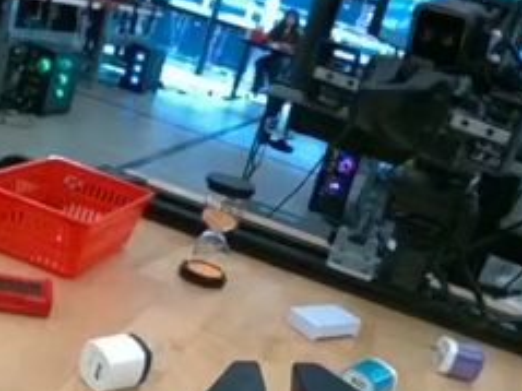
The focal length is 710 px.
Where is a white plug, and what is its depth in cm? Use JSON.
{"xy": [119, 354], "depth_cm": 43.5}
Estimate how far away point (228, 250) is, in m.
0.765
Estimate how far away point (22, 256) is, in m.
0.588
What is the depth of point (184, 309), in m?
0.594
